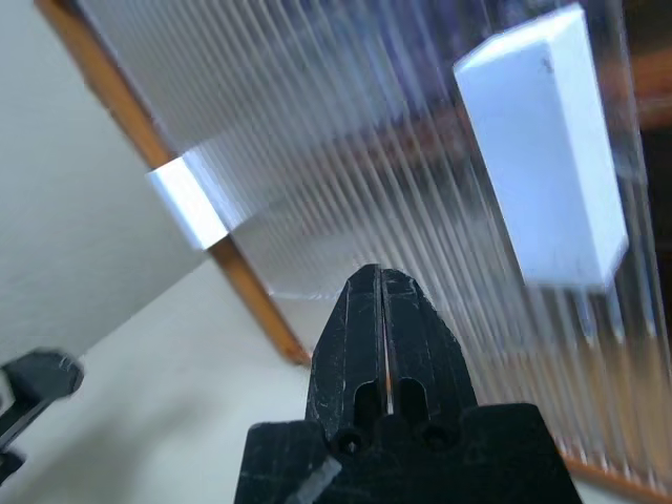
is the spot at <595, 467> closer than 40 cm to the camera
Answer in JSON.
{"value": true}

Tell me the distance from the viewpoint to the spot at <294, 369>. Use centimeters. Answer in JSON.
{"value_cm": 32.3}

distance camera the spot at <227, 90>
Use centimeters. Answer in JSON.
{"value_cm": 18.3}

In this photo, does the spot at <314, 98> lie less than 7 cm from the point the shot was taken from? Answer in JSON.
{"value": false}

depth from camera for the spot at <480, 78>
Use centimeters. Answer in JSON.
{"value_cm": 9.3}

